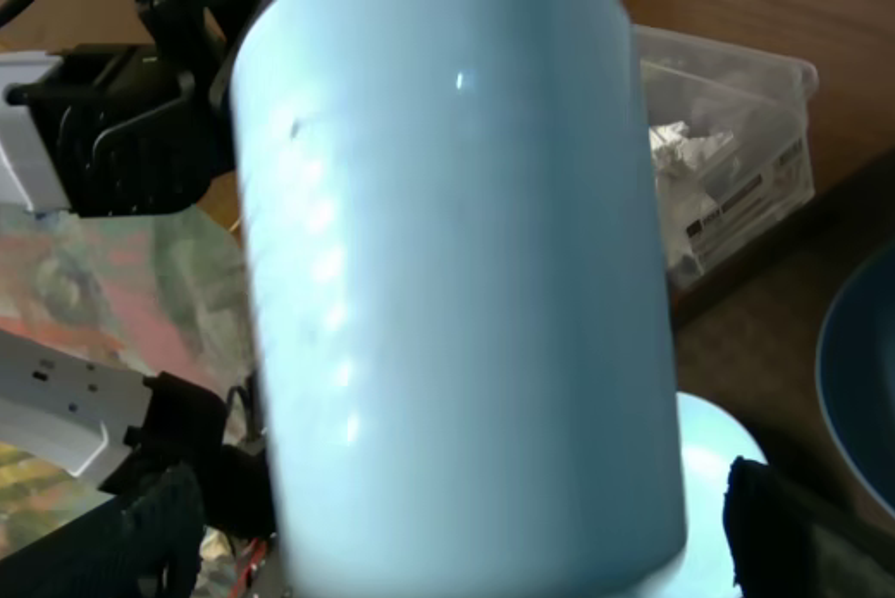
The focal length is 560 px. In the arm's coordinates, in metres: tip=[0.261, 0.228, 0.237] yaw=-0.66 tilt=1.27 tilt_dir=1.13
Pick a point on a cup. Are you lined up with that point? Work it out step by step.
Cup: at (458, 295)
Where the gripper would land if lowered vertically: (451, 512)
Error right in the picture: about 0.028 m
Error up in the picture: about 0.004 m
Picture right, in the arm's axes = (cos(yaw), sin(yaw)) = (cos(-0.66), sin(-0.66)) = (0.790, -0.613)
Picture up, in the arm's axes = (-sin(yaw), cos(yaw)) = (0.613, 0.790)
Move = error right * picture right + error up * picture up = 0.028 * (0.790, -0.613) + 0.004 * (0.613, 0.790) = (0.025, -0.014) m
New position = tip + move = (0.261, 0.228) + (0.025, -0.014) = (0.286, 0.214) m
Distance to move = sqrt(0.025^2 + (-0.014)^2) = 0.029 m
Lined up (within 0.02 m)? 0.029 >= 0.02, so no
